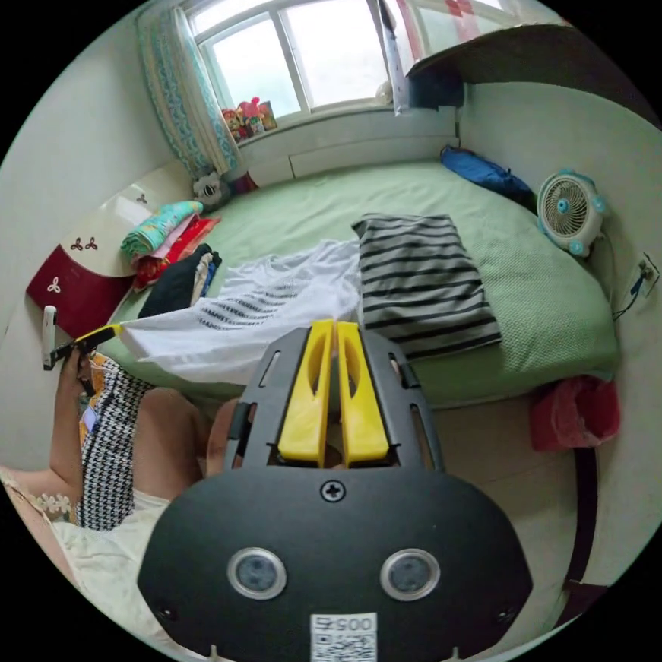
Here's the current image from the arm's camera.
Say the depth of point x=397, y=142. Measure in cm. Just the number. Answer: 115
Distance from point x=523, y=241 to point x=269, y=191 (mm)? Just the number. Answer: 1622
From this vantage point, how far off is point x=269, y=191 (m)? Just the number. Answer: 1.39
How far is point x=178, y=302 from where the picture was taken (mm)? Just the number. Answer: 631
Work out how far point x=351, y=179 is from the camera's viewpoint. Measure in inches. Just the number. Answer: 44
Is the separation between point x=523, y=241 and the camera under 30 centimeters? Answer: Nope.
